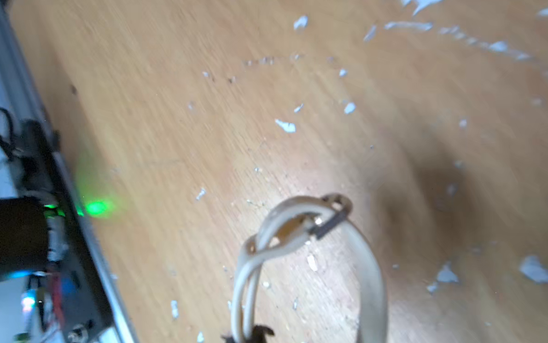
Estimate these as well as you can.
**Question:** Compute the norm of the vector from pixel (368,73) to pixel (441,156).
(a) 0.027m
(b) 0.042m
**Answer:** b

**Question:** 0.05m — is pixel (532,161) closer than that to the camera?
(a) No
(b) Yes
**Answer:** a

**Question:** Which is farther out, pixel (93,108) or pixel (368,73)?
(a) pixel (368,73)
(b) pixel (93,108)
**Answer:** b

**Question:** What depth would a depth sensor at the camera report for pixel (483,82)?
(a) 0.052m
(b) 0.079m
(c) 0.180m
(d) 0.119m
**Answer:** d

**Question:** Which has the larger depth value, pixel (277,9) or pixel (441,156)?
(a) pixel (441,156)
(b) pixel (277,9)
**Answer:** b

